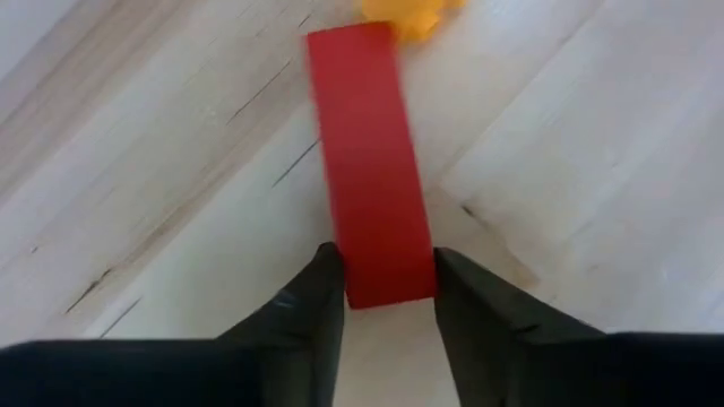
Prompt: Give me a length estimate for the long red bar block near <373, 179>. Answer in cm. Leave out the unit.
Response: 7.2

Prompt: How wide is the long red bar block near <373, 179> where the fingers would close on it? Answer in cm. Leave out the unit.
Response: 2.3

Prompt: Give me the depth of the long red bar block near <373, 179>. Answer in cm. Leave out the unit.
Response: 9.5

